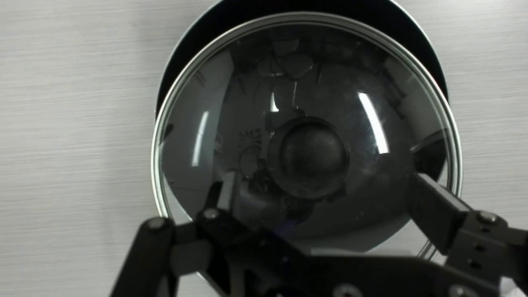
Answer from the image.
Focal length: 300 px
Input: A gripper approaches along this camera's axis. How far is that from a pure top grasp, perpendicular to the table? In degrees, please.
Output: 10°.
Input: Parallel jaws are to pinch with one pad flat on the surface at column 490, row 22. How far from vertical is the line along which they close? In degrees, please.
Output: 0°.
